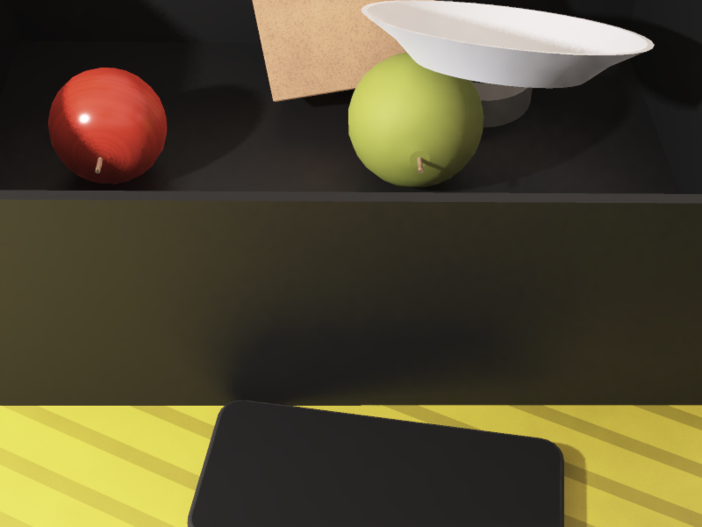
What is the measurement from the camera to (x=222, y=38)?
0.696 meters

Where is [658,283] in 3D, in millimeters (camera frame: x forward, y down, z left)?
(440, 8, -124)

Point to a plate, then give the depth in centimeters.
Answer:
(505, 34), 58.5 centimeters

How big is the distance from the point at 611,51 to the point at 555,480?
221mm

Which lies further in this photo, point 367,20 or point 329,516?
point 367,20

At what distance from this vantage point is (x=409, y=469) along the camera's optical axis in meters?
0.455

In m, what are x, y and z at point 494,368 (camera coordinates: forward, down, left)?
(0.474, 0.046, -0.062)

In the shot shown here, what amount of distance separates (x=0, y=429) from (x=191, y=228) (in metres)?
0.140

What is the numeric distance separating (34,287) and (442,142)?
0.222 m

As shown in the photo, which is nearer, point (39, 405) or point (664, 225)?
point (664, 225)

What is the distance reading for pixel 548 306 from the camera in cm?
44.8

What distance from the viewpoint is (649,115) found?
2.139 ft

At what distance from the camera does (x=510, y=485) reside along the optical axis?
0.450 metres

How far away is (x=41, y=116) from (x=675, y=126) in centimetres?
36.3

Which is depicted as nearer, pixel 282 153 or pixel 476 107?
pixel 476 107

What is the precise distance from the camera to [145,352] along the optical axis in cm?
46.2

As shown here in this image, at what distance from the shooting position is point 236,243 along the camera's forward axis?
0.420m

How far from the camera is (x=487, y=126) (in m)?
0.639
